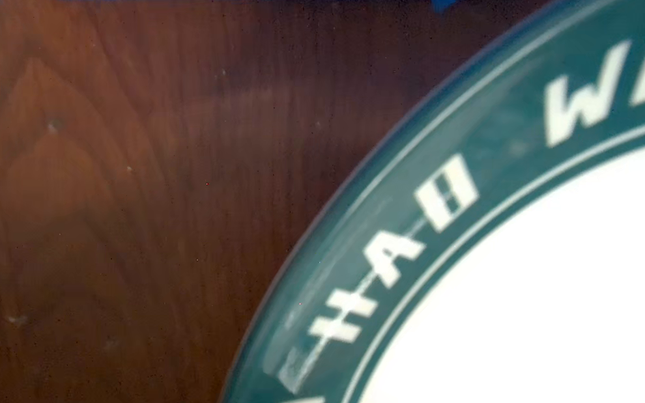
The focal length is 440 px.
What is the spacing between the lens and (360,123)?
0.413 feet

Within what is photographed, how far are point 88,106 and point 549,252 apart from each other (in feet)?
0.34

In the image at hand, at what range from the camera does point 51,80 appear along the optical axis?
0.10 meters

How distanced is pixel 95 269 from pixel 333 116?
7.1cm

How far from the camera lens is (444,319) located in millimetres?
86

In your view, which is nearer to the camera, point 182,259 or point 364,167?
point 364,167

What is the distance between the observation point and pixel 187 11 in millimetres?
109

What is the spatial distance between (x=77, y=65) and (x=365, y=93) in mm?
73

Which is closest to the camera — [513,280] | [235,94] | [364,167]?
[364,167]

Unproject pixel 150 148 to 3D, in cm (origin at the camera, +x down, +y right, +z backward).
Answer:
(-1.1, -4.2, -10.4)

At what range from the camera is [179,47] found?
0.11m

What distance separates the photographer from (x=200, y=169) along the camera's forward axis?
0.357 feet

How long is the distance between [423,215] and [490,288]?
0.086 ft

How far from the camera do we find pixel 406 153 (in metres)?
0.07

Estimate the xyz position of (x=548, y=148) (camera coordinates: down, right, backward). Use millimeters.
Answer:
(-8, 37, -78)

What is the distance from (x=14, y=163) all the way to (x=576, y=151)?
113 millimetres

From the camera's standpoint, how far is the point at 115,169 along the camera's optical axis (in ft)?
0.33

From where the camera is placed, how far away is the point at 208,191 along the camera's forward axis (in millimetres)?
109

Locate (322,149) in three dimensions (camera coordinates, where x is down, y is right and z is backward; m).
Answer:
(-0.012, -0.001, -0.121)

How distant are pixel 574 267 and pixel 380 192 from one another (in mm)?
50

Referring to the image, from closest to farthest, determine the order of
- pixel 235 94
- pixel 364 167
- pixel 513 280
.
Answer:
pixel 364 167
pixel 513 280
pixel 235 94

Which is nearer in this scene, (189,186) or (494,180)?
(494,180)

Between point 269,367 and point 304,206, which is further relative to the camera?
point 304,206
